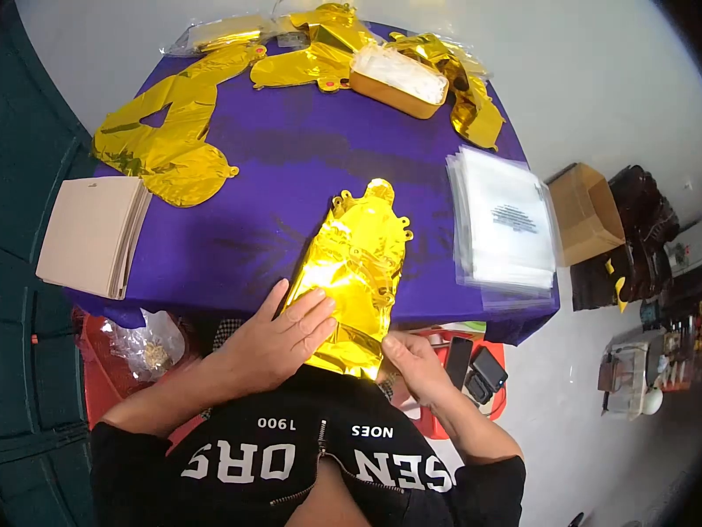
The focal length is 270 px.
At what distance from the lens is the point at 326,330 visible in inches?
11.91

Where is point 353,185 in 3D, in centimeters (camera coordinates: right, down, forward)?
(0.5, -11.4, 38.4)

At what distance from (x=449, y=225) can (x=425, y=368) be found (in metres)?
0.225

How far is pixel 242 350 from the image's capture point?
0.858 ft

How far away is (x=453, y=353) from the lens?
0.707 m

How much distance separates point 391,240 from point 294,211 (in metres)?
0.139

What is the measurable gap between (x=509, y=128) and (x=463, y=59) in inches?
9.00

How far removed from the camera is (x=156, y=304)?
0.338m

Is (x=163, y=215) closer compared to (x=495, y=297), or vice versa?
(x=163, y=215)

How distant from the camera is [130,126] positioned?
338 mm

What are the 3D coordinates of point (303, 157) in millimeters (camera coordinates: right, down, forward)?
(-70, -160, 382)

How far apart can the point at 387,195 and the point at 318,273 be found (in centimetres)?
16.1

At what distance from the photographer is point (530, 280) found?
0.400m

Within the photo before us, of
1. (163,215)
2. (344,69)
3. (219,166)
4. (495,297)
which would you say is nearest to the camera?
(163,215)

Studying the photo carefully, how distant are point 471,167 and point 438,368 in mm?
333

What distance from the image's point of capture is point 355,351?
0.315 meters

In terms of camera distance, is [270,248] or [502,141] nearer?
[270,248]

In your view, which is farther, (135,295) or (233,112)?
(233,112)

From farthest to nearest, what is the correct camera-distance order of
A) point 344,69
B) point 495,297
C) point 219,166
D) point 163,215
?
point 344,69
point 495,297
point 219,166
point 163,215

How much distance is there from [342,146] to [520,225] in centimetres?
33.9

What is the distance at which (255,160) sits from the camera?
0.367m

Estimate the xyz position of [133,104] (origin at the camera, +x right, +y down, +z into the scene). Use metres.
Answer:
(-0.446, -0.337, 0.347)

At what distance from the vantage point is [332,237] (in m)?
0.338
